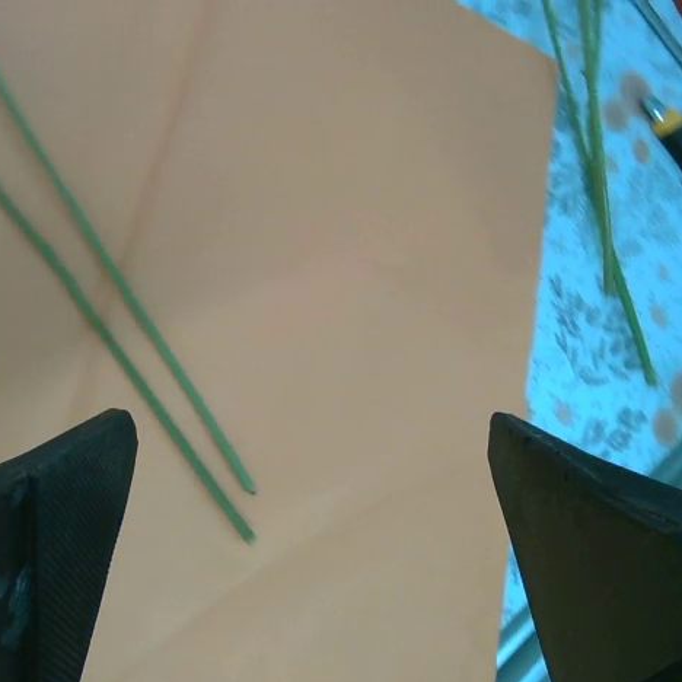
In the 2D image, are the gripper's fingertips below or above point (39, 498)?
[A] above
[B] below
A
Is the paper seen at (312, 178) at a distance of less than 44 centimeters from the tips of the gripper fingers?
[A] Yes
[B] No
A
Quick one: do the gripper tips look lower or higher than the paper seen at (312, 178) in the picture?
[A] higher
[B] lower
B
